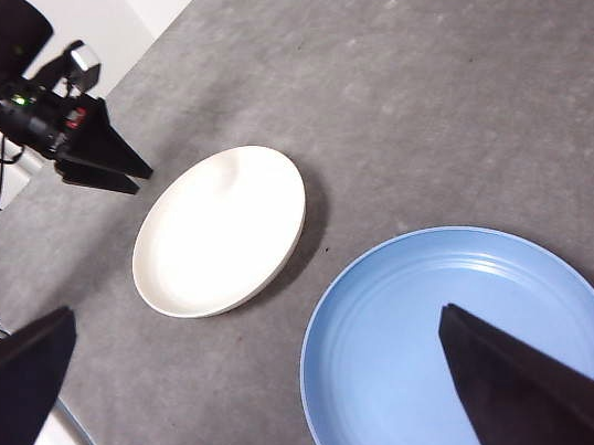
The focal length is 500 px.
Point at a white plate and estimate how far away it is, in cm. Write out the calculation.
Pixel: (220, 233)
Edge pixels: (149, 304), (291, 162)
Span in the image = √((291 − 149)² + (304 − 162)²) = 201 px
Real span ≈ 19.3 cm
Depth = focal length × real span ÷ span in the image = 500 × 19.3 ÷ 201 = 48.0 cm
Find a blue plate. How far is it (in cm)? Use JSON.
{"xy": [382, 406], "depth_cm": 34.4}
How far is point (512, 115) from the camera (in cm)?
43.1
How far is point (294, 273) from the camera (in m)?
0.447
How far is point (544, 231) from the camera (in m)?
0.363
